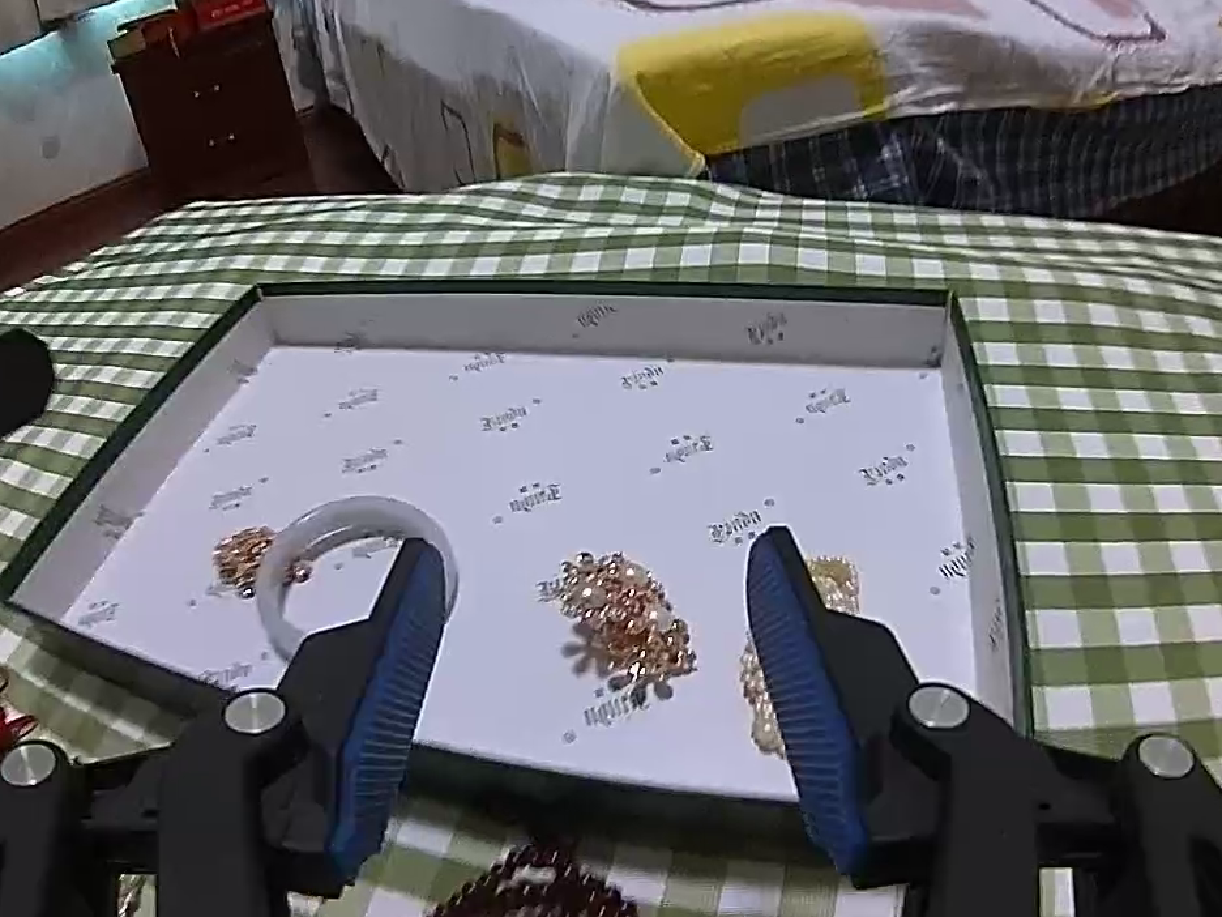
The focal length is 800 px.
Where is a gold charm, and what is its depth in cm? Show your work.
Location: (627, 622)
Edges: (586, 648), (664, 591)
Size in pixels = sqrt((664 - 586)**2 + (648 - 591)**2) = 97 px
Real size ~ 2.9 cm
Distance = focal length * real size / size in pixels = 800 * 2.9 / 97 = 23.9 cm
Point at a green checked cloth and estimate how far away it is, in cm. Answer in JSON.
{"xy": [1206, 392], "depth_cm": 27.4}
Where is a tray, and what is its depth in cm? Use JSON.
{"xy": [554, 422], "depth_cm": 31.8}
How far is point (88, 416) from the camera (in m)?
0.372
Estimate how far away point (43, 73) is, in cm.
193.1
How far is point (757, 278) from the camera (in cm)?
37.3
